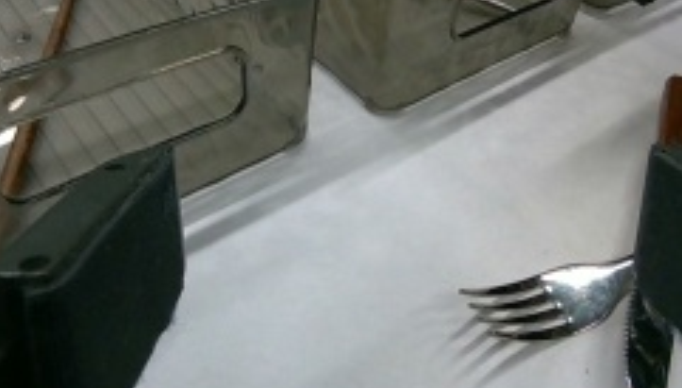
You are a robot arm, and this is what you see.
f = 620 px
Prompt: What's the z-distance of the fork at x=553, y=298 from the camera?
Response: 8.5 inches, roughly.

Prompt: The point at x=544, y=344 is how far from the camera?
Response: Looks like 8.1 inches.

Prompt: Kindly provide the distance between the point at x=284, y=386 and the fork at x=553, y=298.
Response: I'd say 3.8 inches.

